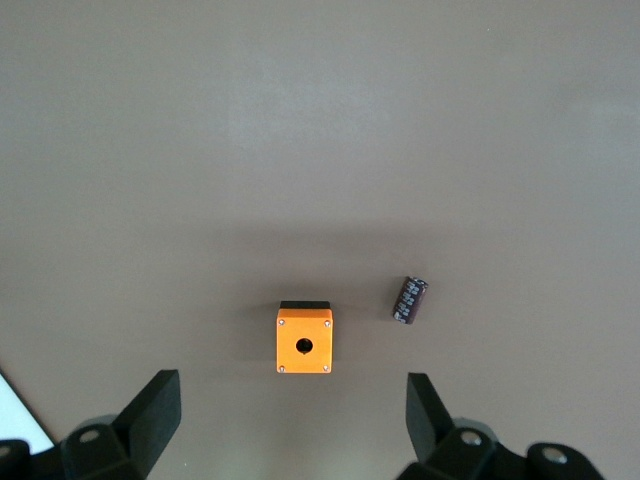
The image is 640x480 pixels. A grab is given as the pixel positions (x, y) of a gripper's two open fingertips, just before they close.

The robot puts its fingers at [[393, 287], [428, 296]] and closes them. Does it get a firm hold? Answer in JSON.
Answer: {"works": true}

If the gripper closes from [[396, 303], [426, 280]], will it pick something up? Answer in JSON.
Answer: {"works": false, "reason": "slips"}

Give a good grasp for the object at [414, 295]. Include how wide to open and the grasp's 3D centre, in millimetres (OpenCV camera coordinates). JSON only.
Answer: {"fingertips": [[390, 286], [424, 316]], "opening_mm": 69, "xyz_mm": [122, 86, 556]}

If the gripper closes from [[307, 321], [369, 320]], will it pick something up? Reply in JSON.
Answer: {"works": false, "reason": "finger_hits_object"}

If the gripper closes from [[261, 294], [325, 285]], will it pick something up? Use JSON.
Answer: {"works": false, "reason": "misses"}

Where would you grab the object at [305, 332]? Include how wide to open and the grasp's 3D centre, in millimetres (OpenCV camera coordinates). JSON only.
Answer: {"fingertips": [[271, 335], [336, 335]], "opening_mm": 90, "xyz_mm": [-26, 129, 534]}

